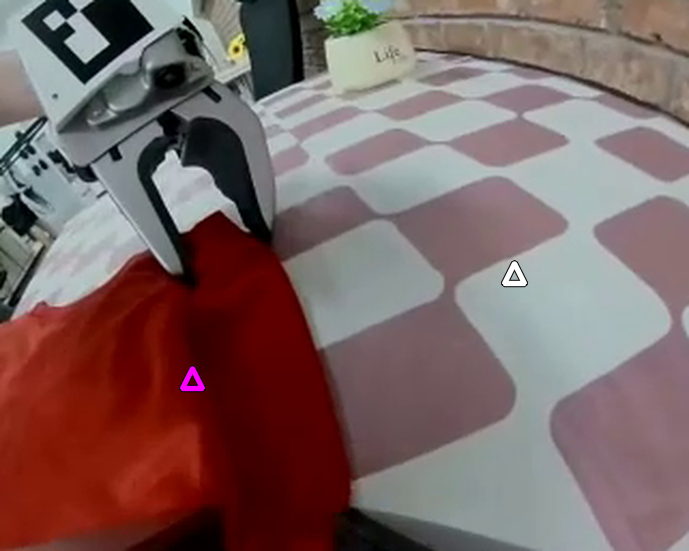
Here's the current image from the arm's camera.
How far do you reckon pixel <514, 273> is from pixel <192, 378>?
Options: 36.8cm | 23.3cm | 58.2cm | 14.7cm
14.7cm
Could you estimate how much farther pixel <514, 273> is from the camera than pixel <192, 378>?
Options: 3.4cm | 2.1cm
3.4cm
